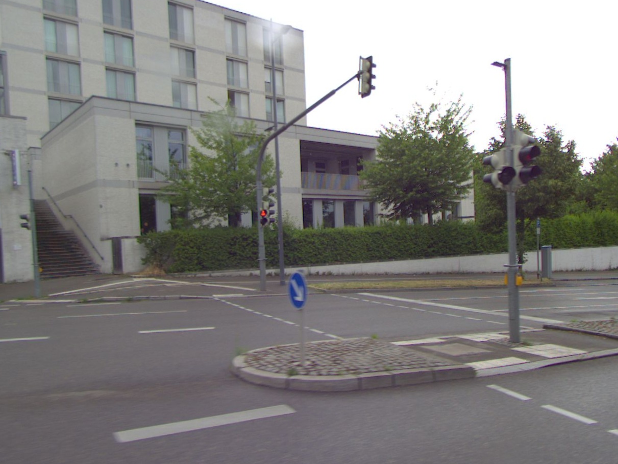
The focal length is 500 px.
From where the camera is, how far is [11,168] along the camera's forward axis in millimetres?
22581

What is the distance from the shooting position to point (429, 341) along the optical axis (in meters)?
7.37

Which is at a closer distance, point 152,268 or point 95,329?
point 95,329

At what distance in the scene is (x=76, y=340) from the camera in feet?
25.0

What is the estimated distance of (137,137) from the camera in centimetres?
2700

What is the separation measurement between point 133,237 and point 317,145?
18491 millimetres

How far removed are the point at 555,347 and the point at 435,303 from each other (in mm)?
6228

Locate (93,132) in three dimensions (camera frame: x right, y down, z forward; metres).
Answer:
(-10.60, -4.67, 25.02)

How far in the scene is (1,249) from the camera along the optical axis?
22.3 m

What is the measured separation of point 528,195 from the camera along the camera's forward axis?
23311 mm

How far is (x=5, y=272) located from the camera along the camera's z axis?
73.4 feet

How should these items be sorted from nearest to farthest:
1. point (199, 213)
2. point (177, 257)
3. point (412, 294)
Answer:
1. point (412, 294)
2. point (177, 257)
3. point (199, 213)

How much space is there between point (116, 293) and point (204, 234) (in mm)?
7463

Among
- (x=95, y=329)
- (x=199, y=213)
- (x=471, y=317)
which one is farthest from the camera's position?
(x=199, y=213)

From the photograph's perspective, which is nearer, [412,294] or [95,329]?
[95,329]

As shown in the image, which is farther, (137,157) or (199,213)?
(137,157)

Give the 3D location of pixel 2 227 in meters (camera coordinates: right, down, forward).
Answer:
(-13.57, -0.20, 22.39)

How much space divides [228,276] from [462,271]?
506 inches

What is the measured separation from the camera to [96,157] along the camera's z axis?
988 inches

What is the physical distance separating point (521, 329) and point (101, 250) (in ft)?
69.6

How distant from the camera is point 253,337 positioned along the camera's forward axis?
7.94 meters

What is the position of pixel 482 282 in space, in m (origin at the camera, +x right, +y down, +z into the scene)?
(7.39, 2.08, 21.29)

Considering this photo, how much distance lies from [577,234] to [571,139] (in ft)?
42.6
